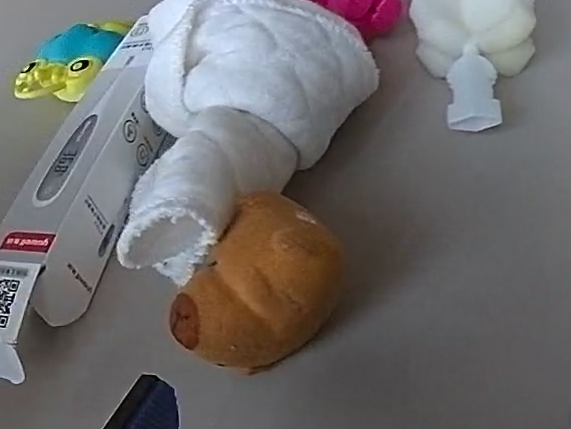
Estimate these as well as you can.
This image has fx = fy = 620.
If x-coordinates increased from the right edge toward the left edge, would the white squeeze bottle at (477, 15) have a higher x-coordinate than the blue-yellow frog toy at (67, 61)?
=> no
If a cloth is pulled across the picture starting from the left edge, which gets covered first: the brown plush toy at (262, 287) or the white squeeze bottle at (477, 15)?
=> the brown plush toy
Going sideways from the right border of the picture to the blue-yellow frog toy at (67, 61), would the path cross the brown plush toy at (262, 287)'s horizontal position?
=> yes
